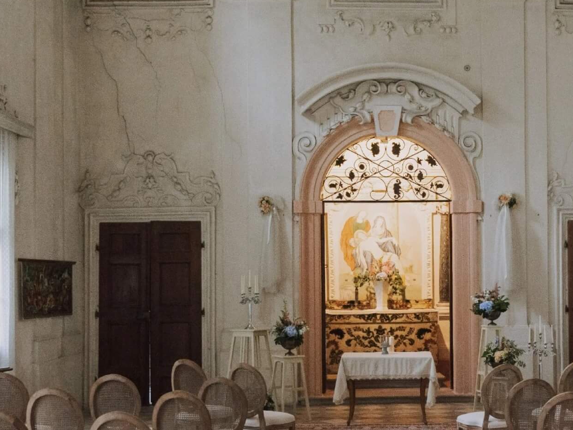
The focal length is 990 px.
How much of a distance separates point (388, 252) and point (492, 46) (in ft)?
13.3

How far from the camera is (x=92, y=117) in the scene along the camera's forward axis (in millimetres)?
13342

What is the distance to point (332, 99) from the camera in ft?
43.1

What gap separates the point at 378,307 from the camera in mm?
15275

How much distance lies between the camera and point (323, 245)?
1323cm

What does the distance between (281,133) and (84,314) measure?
3489 mm

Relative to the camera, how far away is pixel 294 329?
1180 cm

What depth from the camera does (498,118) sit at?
42.6 feet

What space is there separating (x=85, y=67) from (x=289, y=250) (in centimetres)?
360

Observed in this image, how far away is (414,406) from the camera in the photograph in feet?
40.6

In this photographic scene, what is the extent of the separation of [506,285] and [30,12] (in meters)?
6.66

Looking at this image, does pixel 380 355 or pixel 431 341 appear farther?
pixel 431 341

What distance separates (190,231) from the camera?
519 inches

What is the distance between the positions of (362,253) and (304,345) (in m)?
3.09

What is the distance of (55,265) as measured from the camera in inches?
473

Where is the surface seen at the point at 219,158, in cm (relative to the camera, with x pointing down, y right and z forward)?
(-74, -86, 1320)

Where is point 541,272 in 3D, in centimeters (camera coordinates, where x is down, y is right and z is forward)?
(75, 336, 1287)

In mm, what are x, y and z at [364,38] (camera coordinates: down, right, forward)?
(-2347, 1037, 13145)

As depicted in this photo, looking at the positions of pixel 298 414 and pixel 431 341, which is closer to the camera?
pixel 298 414

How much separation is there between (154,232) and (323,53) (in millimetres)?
3229
